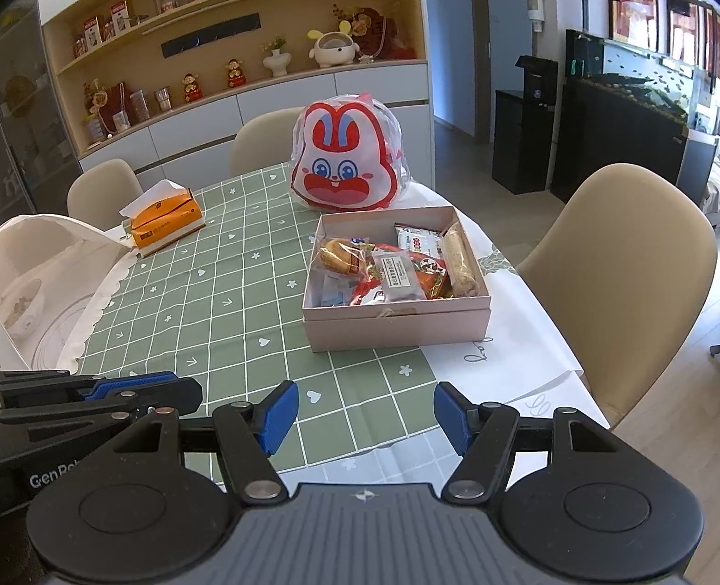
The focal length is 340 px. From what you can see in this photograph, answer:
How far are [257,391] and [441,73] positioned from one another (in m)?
3.59

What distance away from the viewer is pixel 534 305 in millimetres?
405

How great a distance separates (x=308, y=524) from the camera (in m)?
0.04

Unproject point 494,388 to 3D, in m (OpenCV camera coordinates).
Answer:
(0.140, 0.099, 0.330)

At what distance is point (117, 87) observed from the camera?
1.18m

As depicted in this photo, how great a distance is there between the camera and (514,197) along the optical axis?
2.21m

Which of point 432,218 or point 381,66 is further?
point 381,66

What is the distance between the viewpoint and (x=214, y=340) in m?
0.43

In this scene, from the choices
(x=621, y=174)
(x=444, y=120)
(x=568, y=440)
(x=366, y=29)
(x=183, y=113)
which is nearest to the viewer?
(x=568, y=440)

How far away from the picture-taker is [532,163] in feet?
6.91

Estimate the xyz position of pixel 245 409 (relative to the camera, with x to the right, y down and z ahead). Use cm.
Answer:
(-3.4, 3.4, 9.3)

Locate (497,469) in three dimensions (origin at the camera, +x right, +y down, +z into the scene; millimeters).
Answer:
(28, 36, 60)

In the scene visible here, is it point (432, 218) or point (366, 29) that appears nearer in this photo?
point (432, 218)

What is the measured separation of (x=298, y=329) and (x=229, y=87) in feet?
5.03

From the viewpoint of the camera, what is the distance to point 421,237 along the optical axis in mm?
479

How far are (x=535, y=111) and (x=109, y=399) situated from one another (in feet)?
8.20

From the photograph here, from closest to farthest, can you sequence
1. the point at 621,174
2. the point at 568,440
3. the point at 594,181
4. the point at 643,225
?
1. the point at 568,440
2. the point at 643,225
3. the point at 621,174
4. the point at 594,181

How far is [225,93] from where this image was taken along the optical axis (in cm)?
122.0

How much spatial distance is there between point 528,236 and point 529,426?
2.06 m

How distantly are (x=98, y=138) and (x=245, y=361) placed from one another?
64.98 inches

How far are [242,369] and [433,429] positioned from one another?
0.23 meters

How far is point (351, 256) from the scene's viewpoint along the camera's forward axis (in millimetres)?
413

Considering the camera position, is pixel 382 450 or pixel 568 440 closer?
pixel 568 440
